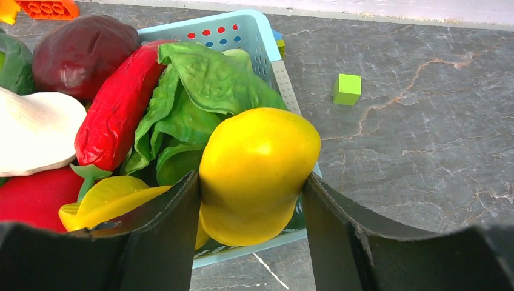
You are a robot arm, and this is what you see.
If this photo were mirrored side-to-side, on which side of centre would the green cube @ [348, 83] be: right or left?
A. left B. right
A

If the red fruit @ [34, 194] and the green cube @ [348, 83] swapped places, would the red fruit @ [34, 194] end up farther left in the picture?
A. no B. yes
A

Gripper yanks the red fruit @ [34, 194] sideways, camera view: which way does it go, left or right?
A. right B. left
A

